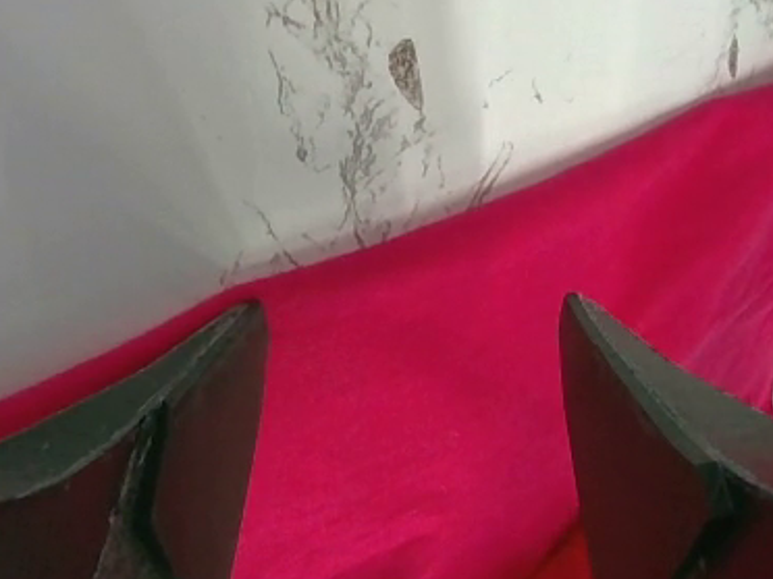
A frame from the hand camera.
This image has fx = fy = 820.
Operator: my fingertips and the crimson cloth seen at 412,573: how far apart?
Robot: 90 mm
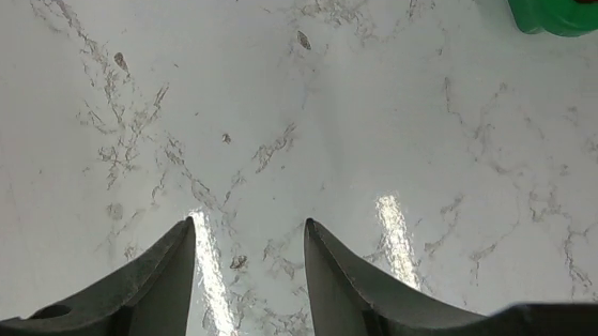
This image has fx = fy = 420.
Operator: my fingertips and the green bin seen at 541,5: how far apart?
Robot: 167 mm
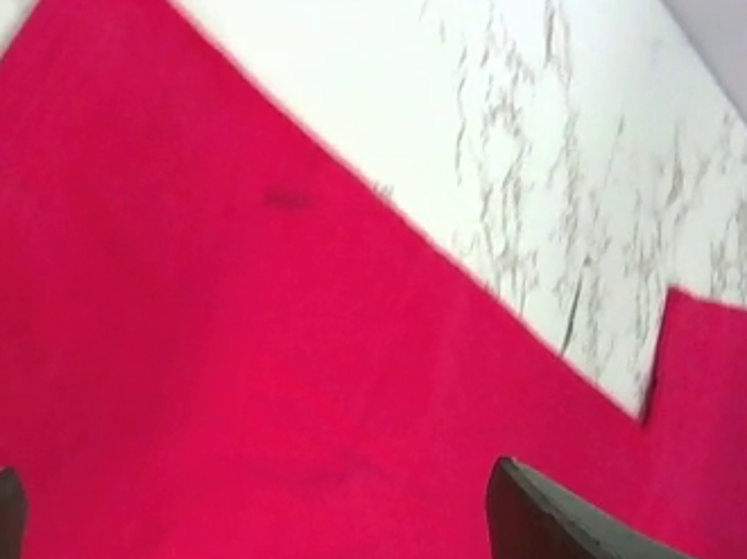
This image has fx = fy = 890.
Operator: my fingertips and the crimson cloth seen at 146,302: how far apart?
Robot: 163 mm
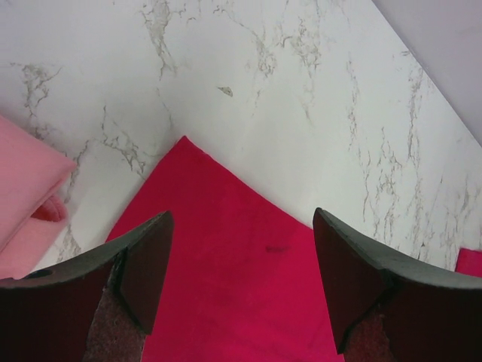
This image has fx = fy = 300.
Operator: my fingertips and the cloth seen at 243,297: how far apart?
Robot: 97 mm
